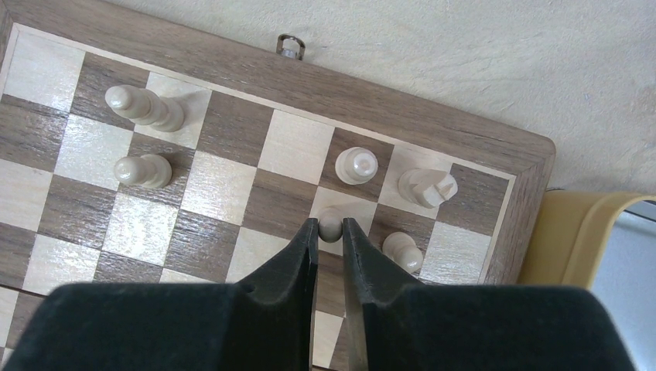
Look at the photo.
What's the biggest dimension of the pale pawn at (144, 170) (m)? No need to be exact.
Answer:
0.03m
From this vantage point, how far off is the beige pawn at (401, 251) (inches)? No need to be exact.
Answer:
6in
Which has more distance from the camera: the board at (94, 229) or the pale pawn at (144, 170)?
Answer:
the board
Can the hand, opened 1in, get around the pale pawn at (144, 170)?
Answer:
yes
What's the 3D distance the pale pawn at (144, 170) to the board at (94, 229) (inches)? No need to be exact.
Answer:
2in
